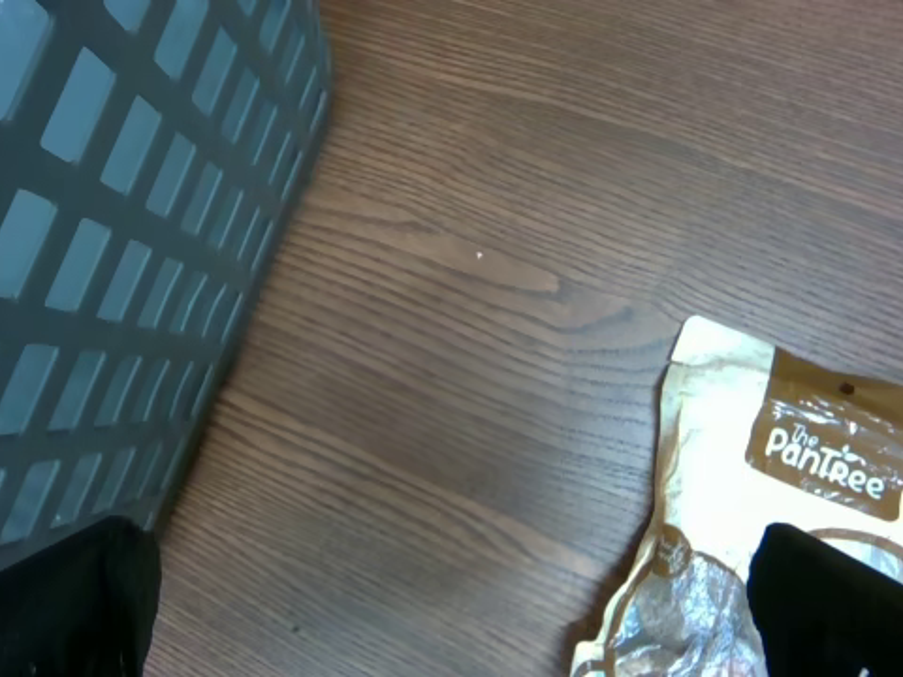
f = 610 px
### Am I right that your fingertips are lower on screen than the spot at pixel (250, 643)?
no

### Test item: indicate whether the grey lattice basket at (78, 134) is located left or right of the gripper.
left

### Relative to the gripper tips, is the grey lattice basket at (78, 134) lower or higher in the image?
higher

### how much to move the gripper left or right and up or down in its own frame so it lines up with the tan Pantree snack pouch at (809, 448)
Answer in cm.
right by 16.6 cm, then down by 9.2 cm

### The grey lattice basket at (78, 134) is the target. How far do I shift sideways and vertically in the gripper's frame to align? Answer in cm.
left by 8.9 cm, then up by 5.2 cm

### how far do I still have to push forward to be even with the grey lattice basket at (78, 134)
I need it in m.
0.086 m

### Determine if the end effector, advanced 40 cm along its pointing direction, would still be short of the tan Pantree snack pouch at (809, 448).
no

